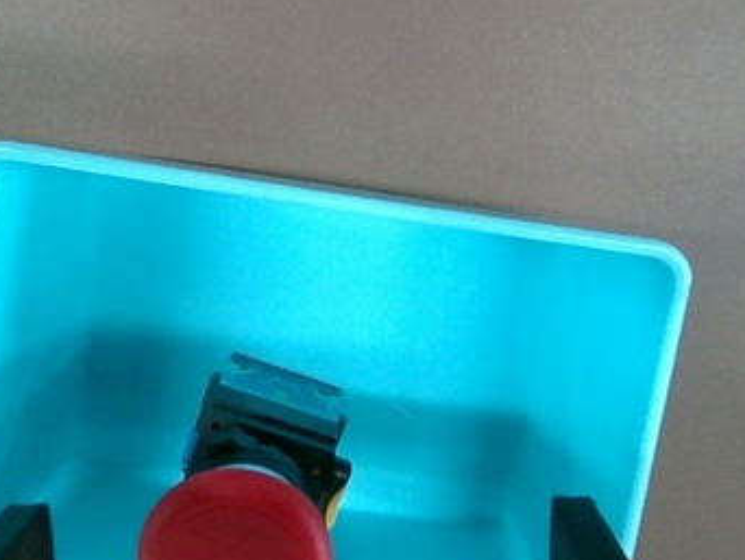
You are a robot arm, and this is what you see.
- the red button located at column 238, row 558 horizontal side vs hand: left
- vertical aim offset for the red button located at column 238, row 558, gripper frame: 8 mm down
- the red button located at column 238, row 558 depth estimate: 165 mm
